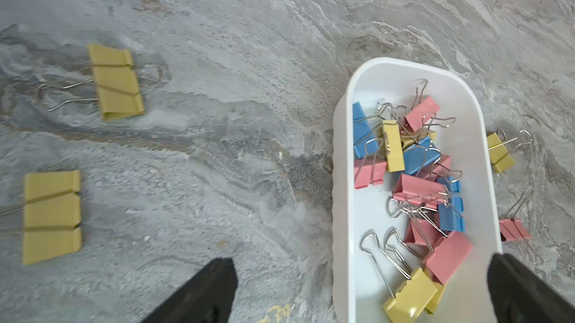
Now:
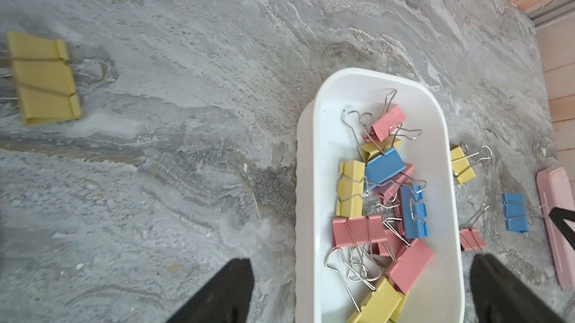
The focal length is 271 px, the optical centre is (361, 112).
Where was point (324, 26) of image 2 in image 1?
[348, 22]
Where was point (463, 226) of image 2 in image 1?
[504, 216]
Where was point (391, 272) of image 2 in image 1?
[428, 261]
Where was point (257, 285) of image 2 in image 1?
[295, 264]
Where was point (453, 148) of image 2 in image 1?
[489, 135]
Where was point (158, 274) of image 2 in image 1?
[209, 248]
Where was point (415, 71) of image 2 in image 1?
[443, 59]
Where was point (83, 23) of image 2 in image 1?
[143, 35]
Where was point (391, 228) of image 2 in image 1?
[427, 218]
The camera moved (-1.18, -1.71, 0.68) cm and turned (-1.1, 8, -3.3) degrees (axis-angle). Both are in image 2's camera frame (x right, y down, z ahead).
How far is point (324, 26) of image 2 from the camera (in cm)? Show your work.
Match in image 1: (348, 22)
Lens distortion: small
With the camera's turn undone = (348, 22) rotated by (1.1, -8, 3.3) degrees = (315, 13)
Parallax in y = 13 − 26 = -13 px
Pixels from centre = 13 − 112 = -99 px
Depth = (focal length × move down − pixels from centre × move ahead) / parallax = (271 × (-1.71) − (-99) × 0.68) / (-13) = (-463.41 − (-67.32)) / (-13) = -396.09 / (-13) = 30.5 cm
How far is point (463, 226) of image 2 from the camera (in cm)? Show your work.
Match in image 1: (504, 216)
Lens distortion: small, but non-square pixels can throw off triangulation
Depth by eye ≈ 38.2 cm
